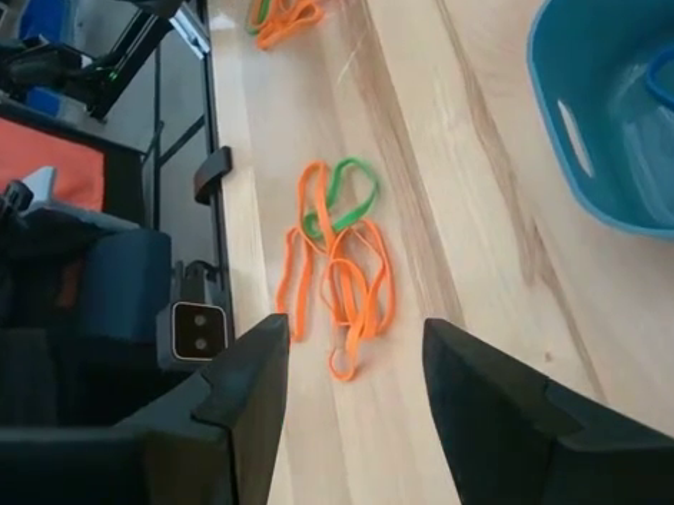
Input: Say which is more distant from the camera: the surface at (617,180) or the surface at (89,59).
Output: The surface at (89,59).
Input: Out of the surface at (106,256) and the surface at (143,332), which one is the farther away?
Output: The surface at (106,256).
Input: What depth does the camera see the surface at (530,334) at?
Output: 211 mm.
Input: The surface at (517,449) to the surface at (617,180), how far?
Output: 157 mm.
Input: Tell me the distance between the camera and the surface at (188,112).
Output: 2333 mm.
